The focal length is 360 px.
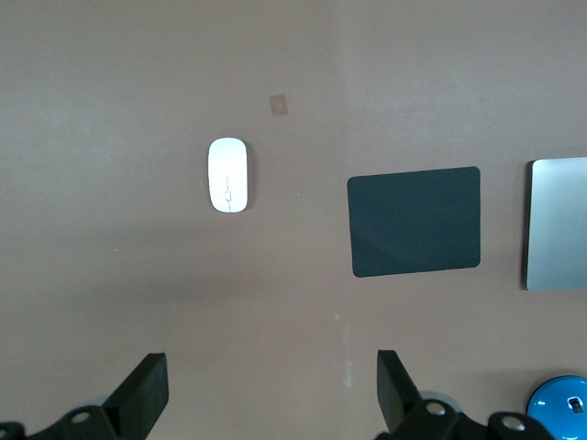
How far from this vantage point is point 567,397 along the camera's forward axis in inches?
23.08

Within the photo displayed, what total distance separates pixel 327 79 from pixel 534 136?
12.79 inches

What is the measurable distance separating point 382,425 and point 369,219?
36.8cm

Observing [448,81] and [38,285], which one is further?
[38,285]

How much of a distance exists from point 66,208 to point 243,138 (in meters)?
0.30

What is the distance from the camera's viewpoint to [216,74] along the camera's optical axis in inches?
20.51

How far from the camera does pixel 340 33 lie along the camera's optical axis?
20.04 inches

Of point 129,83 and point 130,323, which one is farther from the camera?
point 130,323

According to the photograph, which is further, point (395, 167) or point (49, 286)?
point (49, 286)

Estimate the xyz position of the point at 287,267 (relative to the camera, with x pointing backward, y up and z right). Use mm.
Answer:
(-573, -70, -14)

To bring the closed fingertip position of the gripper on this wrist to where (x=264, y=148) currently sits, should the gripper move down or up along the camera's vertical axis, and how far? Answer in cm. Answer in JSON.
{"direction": "up", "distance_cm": 17.8}

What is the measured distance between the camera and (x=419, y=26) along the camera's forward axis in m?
0.51

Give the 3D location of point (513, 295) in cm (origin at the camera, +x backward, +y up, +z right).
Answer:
(-58.2, -11.8, 35.8)

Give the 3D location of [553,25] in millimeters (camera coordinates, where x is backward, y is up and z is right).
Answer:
(-505, 284, 367)

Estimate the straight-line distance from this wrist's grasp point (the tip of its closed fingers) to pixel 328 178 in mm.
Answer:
411

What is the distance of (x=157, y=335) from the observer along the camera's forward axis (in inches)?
23.36

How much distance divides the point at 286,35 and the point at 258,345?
1.595 feet

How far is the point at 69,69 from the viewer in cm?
51.7

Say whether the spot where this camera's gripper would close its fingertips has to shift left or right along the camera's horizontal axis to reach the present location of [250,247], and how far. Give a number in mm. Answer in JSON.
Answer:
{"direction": "left", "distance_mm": 62}

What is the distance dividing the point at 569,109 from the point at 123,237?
0.71 meters

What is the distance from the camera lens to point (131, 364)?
0.60 metres

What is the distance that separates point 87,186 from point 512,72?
66.4cm

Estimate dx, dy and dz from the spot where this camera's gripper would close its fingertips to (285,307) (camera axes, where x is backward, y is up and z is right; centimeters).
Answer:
(-42.0, -7.5, -0.7)

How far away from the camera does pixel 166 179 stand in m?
0.55

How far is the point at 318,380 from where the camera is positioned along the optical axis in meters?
0.61
